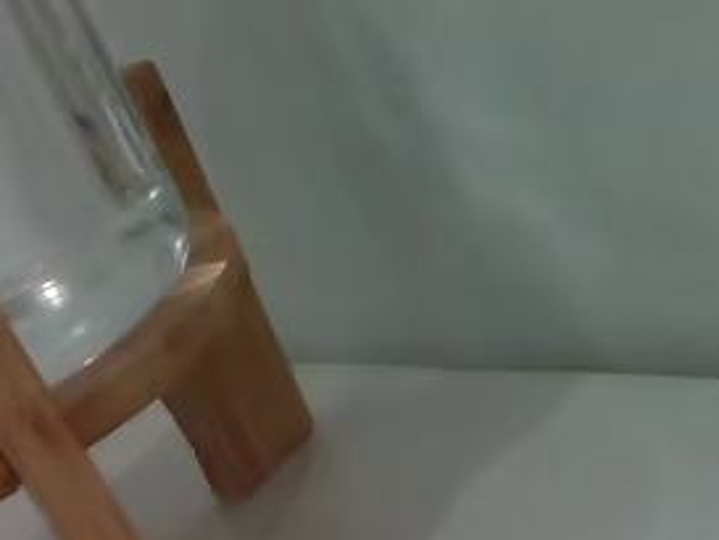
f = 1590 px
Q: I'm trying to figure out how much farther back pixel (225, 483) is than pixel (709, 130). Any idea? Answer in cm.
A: That's about 10.5 centimeters.
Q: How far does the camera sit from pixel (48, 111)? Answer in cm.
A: Estimated at 40.4 centimeters.
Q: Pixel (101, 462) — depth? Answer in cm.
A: 63.1 centimeters.
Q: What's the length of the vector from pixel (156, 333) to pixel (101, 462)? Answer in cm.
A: Around 22.5 centimeters, point to point.
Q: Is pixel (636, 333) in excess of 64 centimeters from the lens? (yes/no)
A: no
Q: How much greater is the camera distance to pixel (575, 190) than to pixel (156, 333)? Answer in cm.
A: Roughly 7.6 centimeters.
